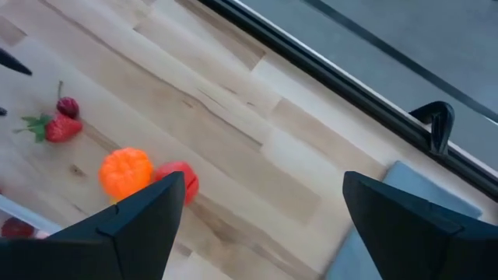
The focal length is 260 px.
If a marble started at the grey-blue cloth at pixel (x=353, y=265) and rolled straight toward the left edge of the photo, would it cross the photo's centre line?
yes

In a mirror-image copy of this picture, where would the orange fruit at pixel (x=127, y=168) be relative to the red fruit at pixel (x=16, y=229): right or left?
left

Suppose the orange fruit at pixel (x=127, y=168) gets nudged to the right in the picture; would it end up more centred?
yes

If you scatter-plot the objects' pixel coordinates on matplotlib's default y-up axes without inverting them, which of the orange fruit at pixel (x=127, y=168) or the red fruit at pixel (x=16, y=229) is plotted higher?
the red fruit

